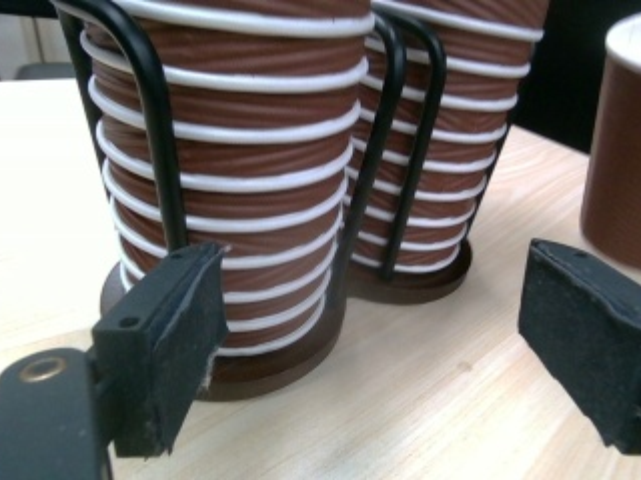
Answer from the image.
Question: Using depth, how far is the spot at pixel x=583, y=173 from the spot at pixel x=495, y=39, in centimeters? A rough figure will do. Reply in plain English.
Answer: The direct distance between the spot at pixel x=583, y=173 and the spot at pixel x=495, y=39 works out to 33cm.

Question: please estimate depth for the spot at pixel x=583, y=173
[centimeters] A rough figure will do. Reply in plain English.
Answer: Along the camera's viewing axis, the spot at pixel x=583, y=173 is 43cm out.

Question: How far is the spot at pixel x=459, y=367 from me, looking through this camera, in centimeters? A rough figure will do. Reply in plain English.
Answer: The spot at pixel x=459, y=367 sits 19cm from the camera.

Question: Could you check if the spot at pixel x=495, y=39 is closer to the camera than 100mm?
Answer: no

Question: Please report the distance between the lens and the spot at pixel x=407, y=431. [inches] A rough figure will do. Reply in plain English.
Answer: Along the camera's viewing axis, the spot at pixel x=407, y=431 is 6in out.

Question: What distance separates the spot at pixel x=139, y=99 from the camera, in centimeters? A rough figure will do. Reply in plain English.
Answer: Relative to the camera, the spot at pixel x=139, y=99 sits at a depth of 11cm.

